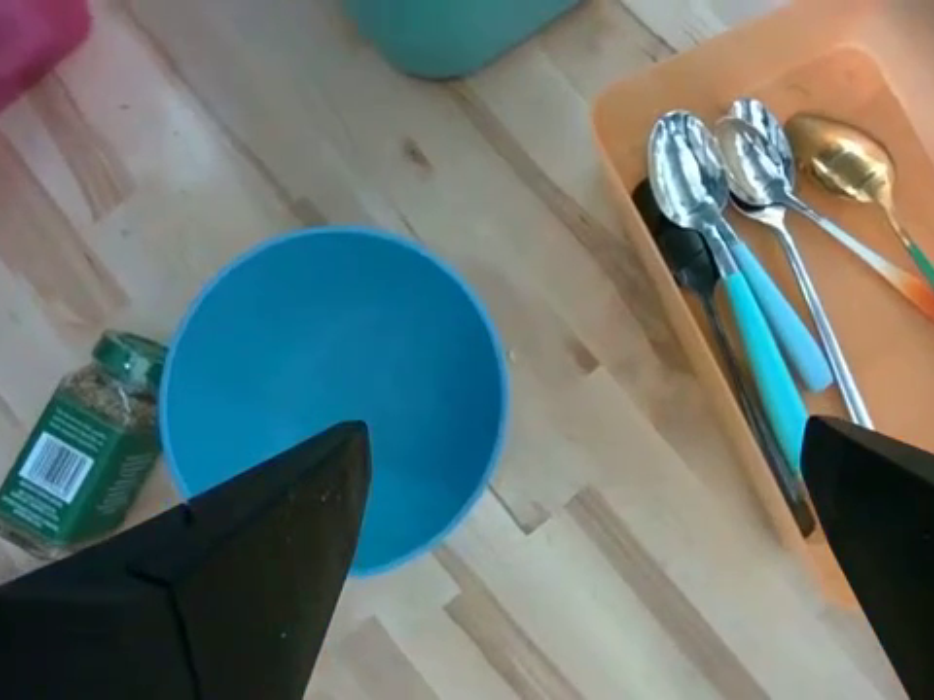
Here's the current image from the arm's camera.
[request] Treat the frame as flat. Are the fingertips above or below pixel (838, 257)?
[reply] below
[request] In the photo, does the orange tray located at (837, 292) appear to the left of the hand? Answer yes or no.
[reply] no
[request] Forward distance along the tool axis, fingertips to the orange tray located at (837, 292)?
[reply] 23.1 cm
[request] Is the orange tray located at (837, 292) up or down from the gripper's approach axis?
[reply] down
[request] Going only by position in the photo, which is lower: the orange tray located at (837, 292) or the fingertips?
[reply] the fingertips
